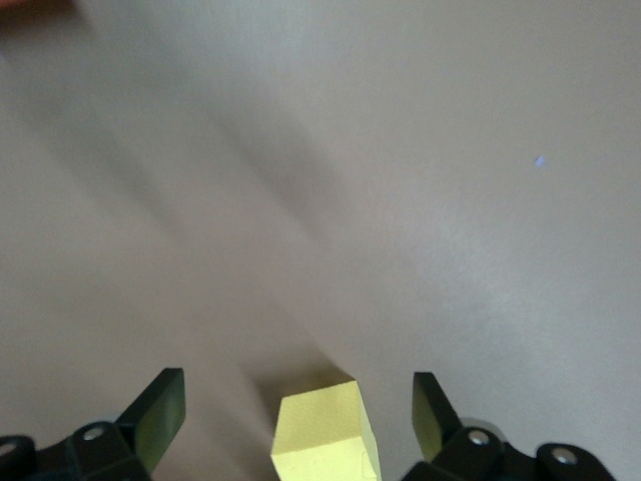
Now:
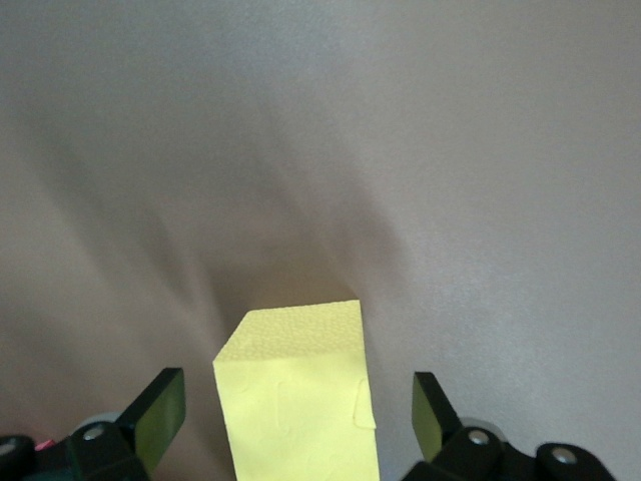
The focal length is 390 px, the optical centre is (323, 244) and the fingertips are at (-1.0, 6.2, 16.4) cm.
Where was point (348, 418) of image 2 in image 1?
[359, 474]
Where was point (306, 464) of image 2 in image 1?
out of view
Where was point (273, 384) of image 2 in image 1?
[309, 462]
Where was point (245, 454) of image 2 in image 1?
out of view
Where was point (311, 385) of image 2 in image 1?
[333, 460]
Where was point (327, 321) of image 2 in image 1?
[336, 406]
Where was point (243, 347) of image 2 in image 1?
[287, 439]
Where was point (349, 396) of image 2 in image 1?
[357, 462]
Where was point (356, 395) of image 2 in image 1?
[361, 461]
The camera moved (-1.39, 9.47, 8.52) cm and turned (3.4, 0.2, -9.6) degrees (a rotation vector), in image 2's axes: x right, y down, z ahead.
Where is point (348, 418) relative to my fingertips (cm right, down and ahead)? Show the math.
In image 1: (359, 474)
Lens distortion: small
With the camera's turn undone = (359, 474) rotated by (-3.4, -0.2, 9.6) degrees = (317, 509)
Parallax in y = 509 - 418 = 91 px
Pixels from centre = 509 - 244 = 265 px
Depth = (focal length · move down - pixels from centre · move ahead) / parallax = (390 · 9.47 - 265 · 8.52) / 91 = (3693.3 - 2257.8) / 91 = 1435.5 / 91 = 15.8 cm
Right of the camera = (x - centre x) · depth / focal length = (348 - 323) · 15.8 / 390 = 1.0 cm
Down from the camera = (y - centre y) · depth / focal length = (418 - 244) · 15.8 / 390 = 7.0 cm
From the fingertips = (right, down, depth) - fingertips = (1.0, 7.0, 15.8) - (-1.0, 6.2, 16.4) = (2.0, 0.8, -0.6) cm
Between the fingers? maybe
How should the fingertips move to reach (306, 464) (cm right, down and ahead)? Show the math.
In image 1: out of view, so can't triangulate
Depth by eye ≈ 15.7 cm
Right of the camera = (x - centre x) · depth / focal length = (306 - 323) · 15.7 / 390 = -0.7 cm
Down from the camera = (y - centre y) · depth / focal length = (464 - 244) · 15.7 / 390 = 8.9 cm
From the fingertips = (right, down, depth) - fingertips = (-0.7, 8.9, 15.7) - (-1.0, 6.2, 16.4) = (0.3, 2.7, -0.7) cm
Between the fingers? no
